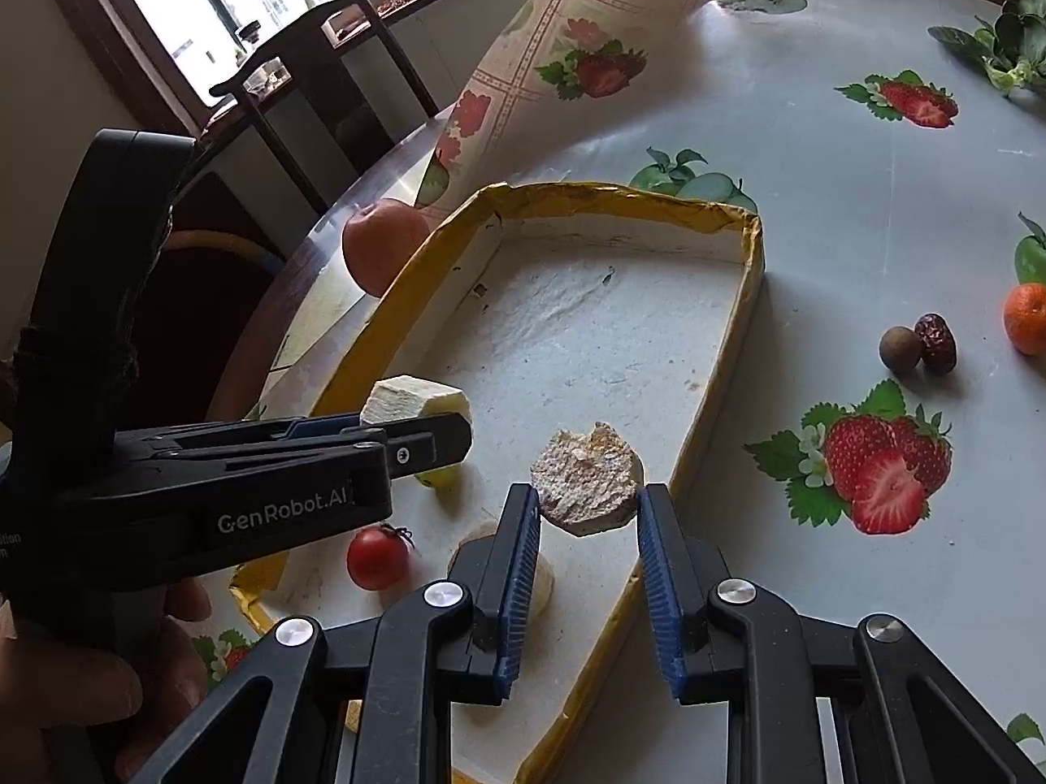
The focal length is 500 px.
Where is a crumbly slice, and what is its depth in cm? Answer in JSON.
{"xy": [587, 479], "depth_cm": 12.8}
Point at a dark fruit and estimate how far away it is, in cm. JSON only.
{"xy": [935, 333], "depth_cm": 18.9}
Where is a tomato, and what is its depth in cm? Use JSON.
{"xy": [379, 549], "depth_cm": 20.6}
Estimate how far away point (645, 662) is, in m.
0.17
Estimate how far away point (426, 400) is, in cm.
16.9
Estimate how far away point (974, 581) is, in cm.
14.1
